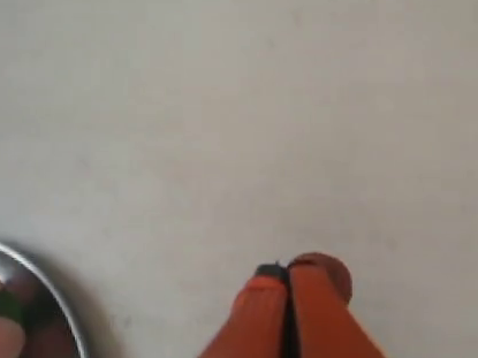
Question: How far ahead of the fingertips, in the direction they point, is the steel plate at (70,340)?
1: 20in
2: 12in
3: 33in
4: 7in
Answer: 4: 7in

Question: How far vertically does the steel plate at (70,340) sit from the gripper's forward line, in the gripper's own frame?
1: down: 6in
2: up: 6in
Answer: 1: down: 6in

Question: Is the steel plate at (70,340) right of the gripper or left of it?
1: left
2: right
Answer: 1: left

